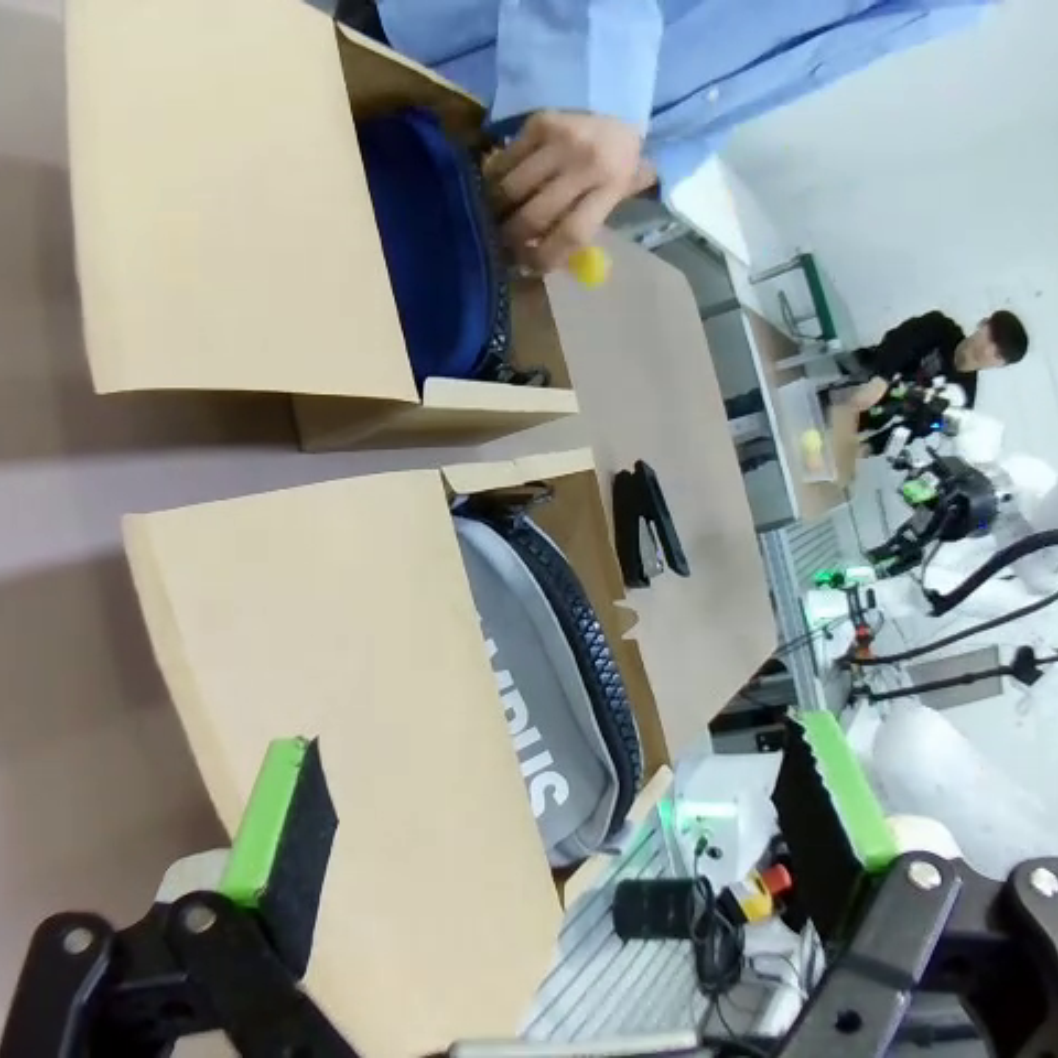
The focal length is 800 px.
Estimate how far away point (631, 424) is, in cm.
84.1
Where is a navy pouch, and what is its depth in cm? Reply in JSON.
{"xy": [441, 245], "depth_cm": 45.1}
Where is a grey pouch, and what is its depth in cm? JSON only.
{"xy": [547, 684], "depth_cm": 41.7}
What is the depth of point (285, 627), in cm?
26.1
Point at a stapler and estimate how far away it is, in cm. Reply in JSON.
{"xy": [646, 521], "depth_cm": 77.7}
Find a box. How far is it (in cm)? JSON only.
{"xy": [232, 199], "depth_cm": 28.8}
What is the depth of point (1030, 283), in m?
2.56
